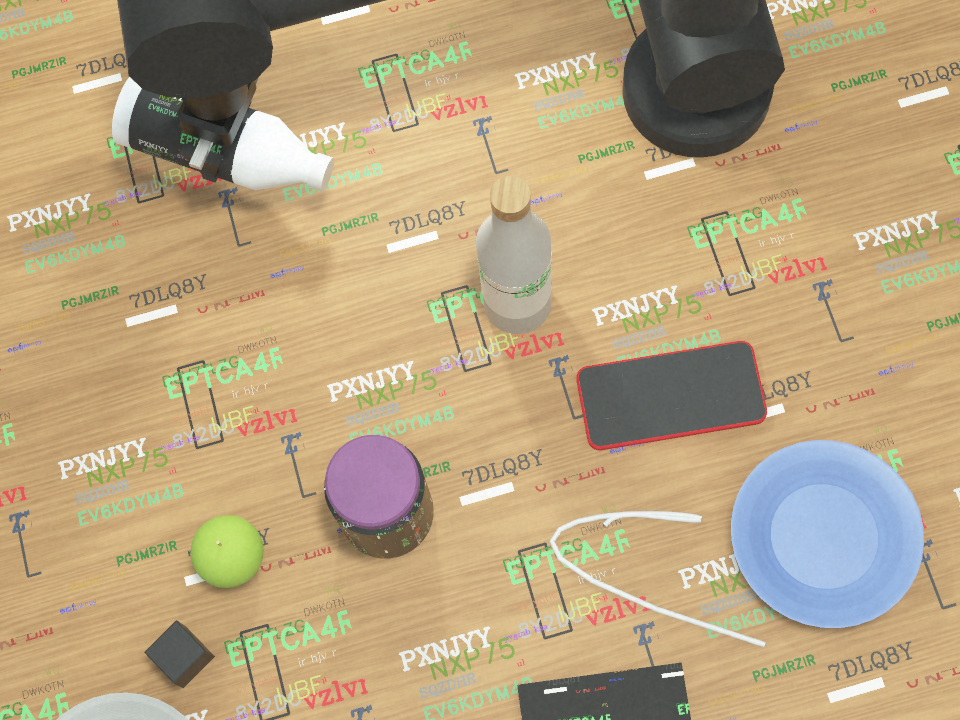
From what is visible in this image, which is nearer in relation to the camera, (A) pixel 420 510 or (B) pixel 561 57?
(A) pixel 420 510

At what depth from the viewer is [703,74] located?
1.300 m

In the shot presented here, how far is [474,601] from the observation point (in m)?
1.319

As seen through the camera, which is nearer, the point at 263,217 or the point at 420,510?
the point at 420,510

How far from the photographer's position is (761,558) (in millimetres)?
1308

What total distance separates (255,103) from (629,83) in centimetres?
34.5

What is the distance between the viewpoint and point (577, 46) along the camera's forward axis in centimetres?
147.4

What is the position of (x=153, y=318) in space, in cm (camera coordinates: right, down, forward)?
(-28.9, -3.7, 141.0)

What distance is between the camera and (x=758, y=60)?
129.7 cm

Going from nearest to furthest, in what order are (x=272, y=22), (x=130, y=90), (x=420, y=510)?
(x=272, y=22)
(x=420, y=510)
(x=130, y=90)

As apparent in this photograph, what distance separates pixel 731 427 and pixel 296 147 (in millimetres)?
437

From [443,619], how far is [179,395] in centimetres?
30.4

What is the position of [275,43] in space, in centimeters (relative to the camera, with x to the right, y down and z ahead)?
(-19.1, -29.6, 149.0)

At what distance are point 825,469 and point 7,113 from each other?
2.654 feet

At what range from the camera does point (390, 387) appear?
138.0 centimetres

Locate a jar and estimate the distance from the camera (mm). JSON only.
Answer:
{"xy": [379, 496], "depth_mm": 1227}

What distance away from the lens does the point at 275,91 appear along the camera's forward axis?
4.837 feet

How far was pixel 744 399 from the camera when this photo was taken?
1.353 metres
